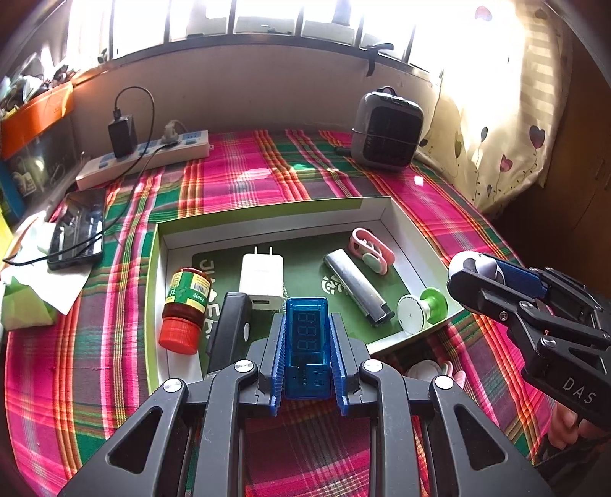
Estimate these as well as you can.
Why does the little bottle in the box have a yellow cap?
The little bottle's cap is actually red, not yellow.
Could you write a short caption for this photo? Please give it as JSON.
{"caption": "A gripper holds a blue gadget above a shallow box of small items on a plaid tablecloth."}
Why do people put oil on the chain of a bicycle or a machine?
Oil reduces friction and wear between the moving links and helps keep rust away.
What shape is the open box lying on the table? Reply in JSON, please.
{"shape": "rectangular"}
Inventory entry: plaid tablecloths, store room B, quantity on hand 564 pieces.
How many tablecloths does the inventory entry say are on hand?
564 pieces
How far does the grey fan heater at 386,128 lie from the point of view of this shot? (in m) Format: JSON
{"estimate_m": 0.314}
